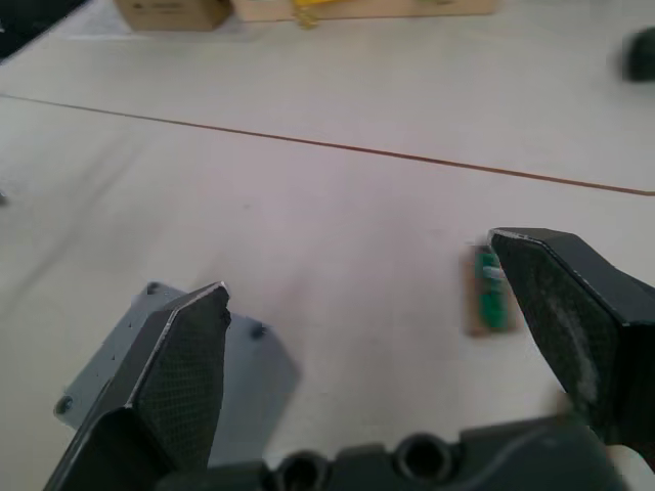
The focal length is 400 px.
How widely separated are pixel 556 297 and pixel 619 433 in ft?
0.076

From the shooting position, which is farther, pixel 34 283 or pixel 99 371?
pixel 34 283

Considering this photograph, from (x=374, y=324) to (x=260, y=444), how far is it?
8.1 centimetres

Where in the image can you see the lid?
(246, 378)

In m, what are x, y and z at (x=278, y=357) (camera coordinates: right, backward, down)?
(-0.025, -0.208, 0.059)

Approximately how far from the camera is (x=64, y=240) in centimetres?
29.0

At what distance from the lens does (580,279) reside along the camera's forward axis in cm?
6.7

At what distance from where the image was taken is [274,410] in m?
0.195

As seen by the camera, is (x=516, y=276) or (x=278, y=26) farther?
(x=278, y=26)

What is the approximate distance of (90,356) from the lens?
0.228 m

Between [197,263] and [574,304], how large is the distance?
224 mm

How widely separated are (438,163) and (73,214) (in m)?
0.278

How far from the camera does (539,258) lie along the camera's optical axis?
0.258 ft

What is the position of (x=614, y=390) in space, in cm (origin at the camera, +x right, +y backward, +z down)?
(4.5, -6.2, 2.3)

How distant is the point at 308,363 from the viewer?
8.15 inches

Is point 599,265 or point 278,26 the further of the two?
point 278,26

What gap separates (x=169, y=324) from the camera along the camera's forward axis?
74 millimetres

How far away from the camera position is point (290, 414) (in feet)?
0.638
